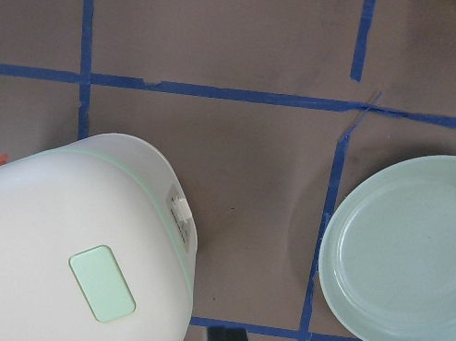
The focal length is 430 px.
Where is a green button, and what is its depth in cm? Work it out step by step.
Pixel: (94, 266)
Opposite edges: (87, 251), (118, 317)
Apparent span = √((118 - 87)² + (317 - 251)²) = 73 px
Physical span ≈ 4.4 cm
Depth = focal length × physical span / apparent span = 430 × 4.4 / 73 = 25.9 cm
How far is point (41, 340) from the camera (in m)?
0.257
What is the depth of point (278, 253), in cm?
43.0
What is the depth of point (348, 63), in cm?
37.8
